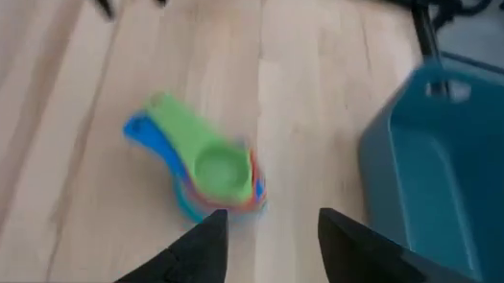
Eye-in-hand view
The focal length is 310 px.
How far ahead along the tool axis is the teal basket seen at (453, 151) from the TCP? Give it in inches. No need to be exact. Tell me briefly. Close to 13 inches.
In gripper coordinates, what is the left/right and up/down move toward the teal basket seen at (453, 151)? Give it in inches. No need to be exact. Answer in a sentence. Move 12 inches right and 3 inches down.
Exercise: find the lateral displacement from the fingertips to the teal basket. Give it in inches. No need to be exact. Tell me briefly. Roughly 12 inches right for the teal basket.
